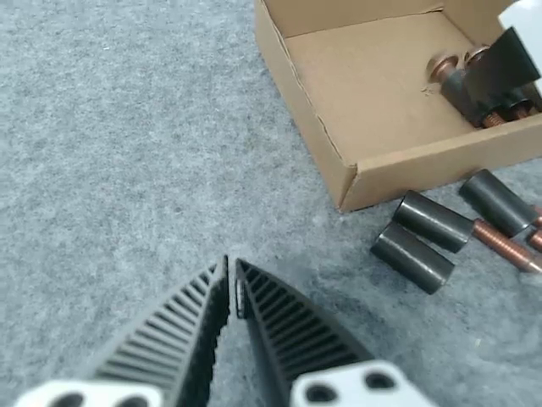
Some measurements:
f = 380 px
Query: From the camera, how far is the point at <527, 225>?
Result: 7.1in
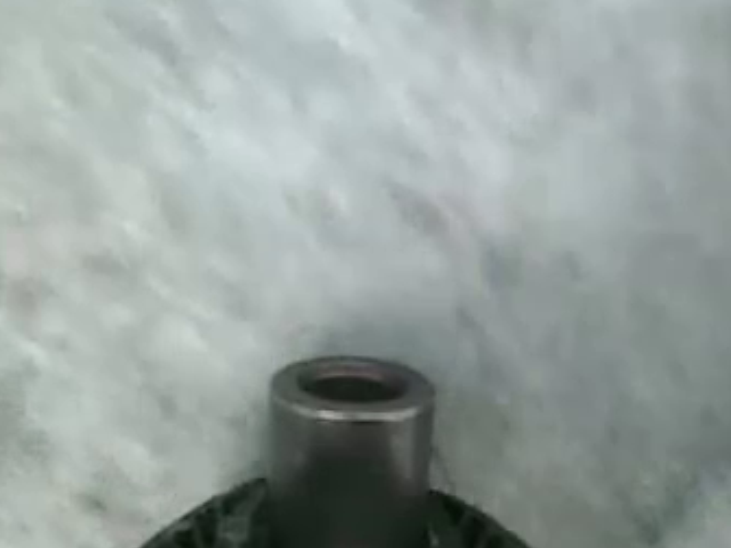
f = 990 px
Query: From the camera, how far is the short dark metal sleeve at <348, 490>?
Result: 4.2in
